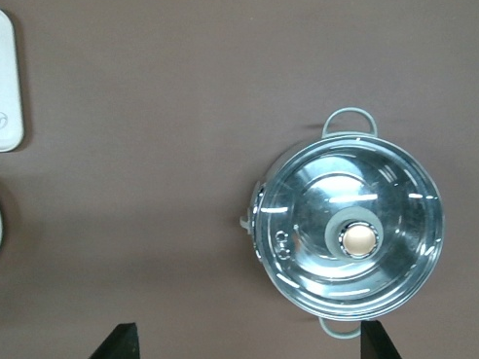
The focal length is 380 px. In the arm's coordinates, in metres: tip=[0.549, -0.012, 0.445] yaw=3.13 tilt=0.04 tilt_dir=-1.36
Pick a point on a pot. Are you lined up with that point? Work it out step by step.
Pot: at (350, 239)
Spot straight below the gripper: (266, 215)
Gap right in the image ≈ 0.098 m
Gap up in the image ≈ -0.020 m
Image right, in the arm's axes = (cos(yaw), sin(yaw)) = (cos(3.13), sin(3.13)) = (-1.000, 0.012)
Image up, in the arm's axes = (-sin(yaw), cos(yaw)) = (-0.012, -1.000)
Move = gap right * image right + gap up * image up = 0.098 * (-1.000, 0.012) + (-0.020) * (-0.012, -1.000) = (-0.098, 0.021) m
New position = tip + move = (0.549, -0.012) + (-0.098, 0.021) = (0.451, 0.009) m
Length of the move = sqrt((-0.098)^2 + 0.021^2) = 0.100 m
Lined up (within 0.02 m)? 0.100 >= 0.02, so no
